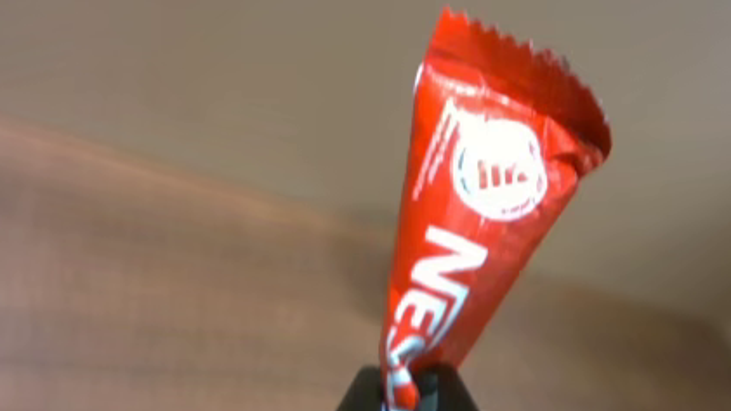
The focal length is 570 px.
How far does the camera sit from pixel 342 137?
0.622 meters

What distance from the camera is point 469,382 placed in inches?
25.17

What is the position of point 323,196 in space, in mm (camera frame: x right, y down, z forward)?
(-49, -11, 687)

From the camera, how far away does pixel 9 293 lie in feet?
1.546

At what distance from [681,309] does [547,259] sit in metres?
0.345

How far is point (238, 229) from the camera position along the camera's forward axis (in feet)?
2.062

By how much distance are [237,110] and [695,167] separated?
0.571 m

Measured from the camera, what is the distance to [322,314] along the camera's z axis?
0.604 m

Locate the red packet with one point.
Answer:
(481,212)

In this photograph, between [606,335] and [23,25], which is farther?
[606,335]

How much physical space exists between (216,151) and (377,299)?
245 mm

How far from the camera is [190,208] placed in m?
0.614

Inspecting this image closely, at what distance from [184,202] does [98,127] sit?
11.2 centimetres

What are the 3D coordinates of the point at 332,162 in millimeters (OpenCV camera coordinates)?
(-36, -50, 647)

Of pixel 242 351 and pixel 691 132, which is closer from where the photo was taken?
pixel 242 351

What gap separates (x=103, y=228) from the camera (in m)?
0.549

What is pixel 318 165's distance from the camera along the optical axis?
64.8cm
